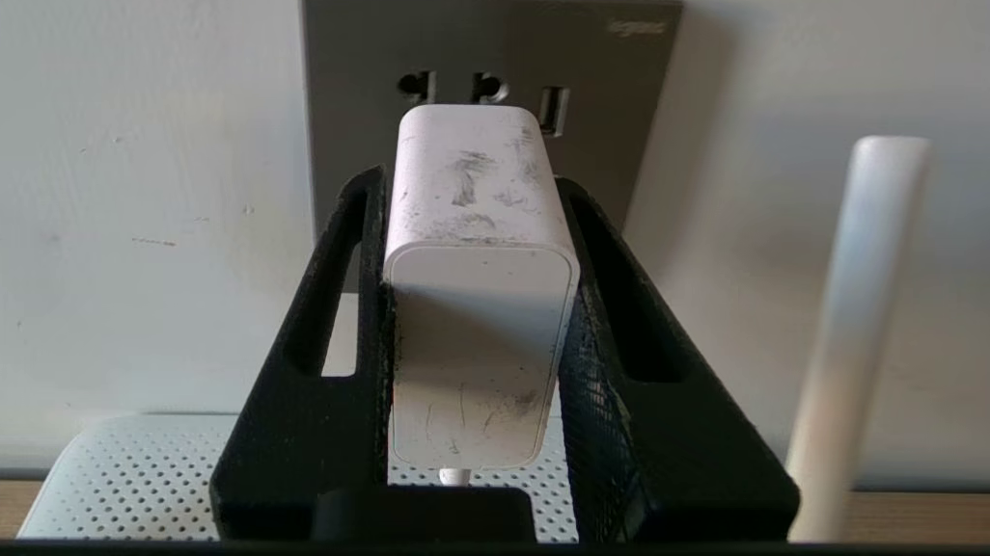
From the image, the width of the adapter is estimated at 0.028 metres.
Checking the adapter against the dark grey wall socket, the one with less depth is the adapter.
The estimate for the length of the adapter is 0.069 metres.
